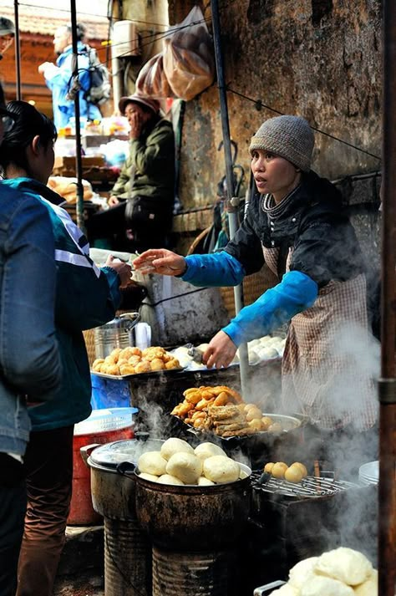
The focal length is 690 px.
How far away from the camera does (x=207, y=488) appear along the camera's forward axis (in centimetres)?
327

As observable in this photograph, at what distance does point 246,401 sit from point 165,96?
189 inches

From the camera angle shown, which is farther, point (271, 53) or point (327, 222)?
point (271, 53)

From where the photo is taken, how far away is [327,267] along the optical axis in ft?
12.4

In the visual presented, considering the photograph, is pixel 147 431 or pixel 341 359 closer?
pixel 341 359

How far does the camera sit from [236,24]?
7410 millimetres

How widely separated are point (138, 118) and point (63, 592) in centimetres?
645

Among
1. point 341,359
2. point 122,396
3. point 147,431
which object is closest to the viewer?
point 341,359

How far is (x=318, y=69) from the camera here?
6.09 metres

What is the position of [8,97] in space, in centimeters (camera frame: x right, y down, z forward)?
(-423, -449, 1543)

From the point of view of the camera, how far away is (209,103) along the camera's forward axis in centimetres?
823

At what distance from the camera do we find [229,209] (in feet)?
16.2

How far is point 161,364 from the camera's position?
5680mm

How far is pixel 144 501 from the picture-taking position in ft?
11.3

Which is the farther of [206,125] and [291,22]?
[206,125]

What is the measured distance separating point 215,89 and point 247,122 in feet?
3.19

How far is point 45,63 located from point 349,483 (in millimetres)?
10563

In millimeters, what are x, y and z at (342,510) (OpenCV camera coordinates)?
(714, 1051, 3416)

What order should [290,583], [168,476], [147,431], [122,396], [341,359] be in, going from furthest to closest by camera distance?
[122,396] > [147,431] > [341,359] > [168,476] > [290,583]

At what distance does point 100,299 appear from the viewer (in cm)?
318

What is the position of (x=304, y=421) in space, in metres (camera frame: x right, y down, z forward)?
(0.67, 0.77, 4.32)

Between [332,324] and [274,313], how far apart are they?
645 millimetres

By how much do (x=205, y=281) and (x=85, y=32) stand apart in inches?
427
